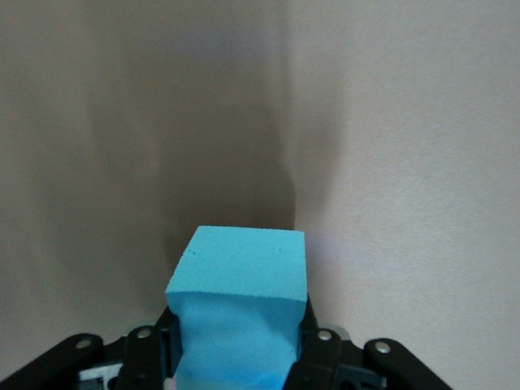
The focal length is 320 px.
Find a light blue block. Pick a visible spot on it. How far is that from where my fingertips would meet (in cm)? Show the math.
Where the fingertips would meet: pixel (242, 317), depth: about 16.4 cm
Light blue block: pixel (237, 288), depth: about 12.5 cm
Forward = object depth - fingertip depth = 12.5 - 16.4 = -3.9 cm
Right of the fingertips: about 0.0 cm
Down from the fingertips: about -2.6 cm
Total distance = sqrt(forward^2 + right^2 + down^2) = sqrt((-3.9)^2 + 0.0^2 + (-2.6)^2) = 4.7 cm
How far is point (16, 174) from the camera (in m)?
0.219
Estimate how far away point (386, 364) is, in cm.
9.8
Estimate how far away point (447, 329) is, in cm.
19.9
